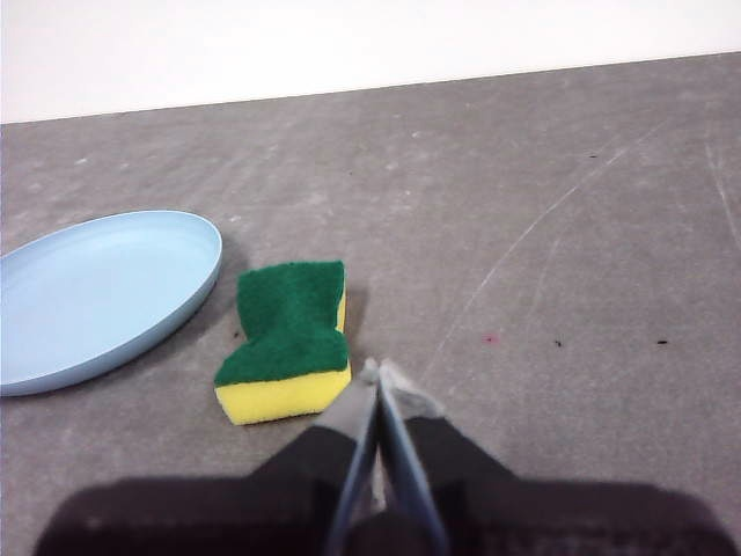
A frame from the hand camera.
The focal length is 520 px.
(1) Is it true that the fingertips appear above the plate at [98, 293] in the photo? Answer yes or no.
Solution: No.
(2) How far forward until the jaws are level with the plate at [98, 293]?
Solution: 244 millimetres or so.
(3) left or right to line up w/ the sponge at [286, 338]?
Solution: Left, as far as I can tell.
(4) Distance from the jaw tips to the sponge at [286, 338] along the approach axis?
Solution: Approx. 127 millimetres.
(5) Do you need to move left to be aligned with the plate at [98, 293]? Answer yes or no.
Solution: yes
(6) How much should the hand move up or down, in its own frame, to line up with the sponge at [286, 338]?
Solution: Go 56 millimetres down.
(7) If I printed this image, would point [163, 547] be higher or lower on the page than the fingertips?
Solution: In the image, point [163, 547] appears lower than the fingertips.
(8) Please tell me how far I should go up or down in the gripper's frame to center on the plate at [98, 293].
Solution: Go 81 millimetres down.
